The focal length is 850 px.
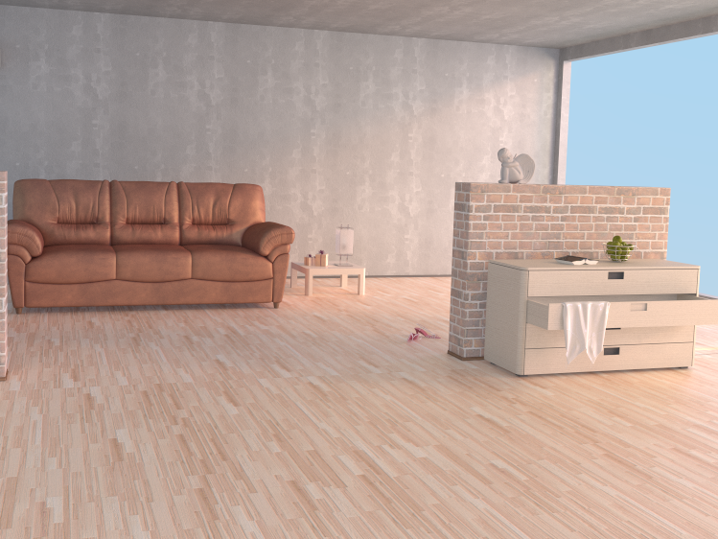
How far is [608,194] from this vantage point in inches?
210

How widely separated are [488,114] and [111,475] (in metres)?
6.82

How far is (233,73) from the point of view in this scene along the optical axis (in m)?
8.06

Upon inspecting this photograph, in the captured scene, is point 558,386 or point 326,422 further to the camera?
point 558,386

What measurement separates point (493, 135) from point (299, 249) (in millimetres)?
2438

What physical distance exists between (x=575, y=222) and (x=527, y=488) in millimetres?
2521

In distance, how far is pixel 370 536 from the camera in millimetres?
2653

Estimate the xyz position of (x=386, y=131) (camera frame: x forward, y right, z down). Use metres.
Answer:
(8.67, 0.28, -1.41)

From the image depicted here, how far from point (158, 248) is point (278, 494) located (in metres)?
3.86

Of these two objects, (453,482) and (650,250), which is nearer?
(453,482)

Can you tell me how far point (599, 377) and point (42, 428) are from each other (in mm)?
2969

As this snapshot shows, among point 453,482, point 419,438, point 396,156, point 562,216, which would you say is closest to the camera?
point 453,482

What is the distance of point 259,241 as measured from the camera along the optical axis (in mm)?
6615

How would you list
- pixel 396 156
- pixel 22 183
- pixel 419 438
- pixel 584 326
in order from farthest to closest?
pixel 396 156, pixel 22 183, pixel 584 326, pixel 419 438

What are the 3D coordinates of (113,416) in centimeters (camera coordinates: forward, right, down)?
(374, -108, 65)

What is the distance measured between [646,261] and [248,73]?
4.41 m

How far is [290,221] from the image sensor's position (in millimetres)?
8443

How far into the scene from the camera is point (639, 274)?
194 inches

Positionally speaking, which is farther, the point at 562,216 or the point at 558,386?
the point at 562,216

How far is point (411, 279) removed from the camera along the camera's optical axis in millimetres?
8756

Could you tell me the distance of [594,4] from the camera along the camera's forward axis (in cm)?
674

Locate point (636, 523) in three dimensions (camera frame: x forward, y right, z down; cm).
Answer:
(286, 90, 82)

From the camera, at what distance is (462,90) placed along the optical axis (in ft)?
29.2
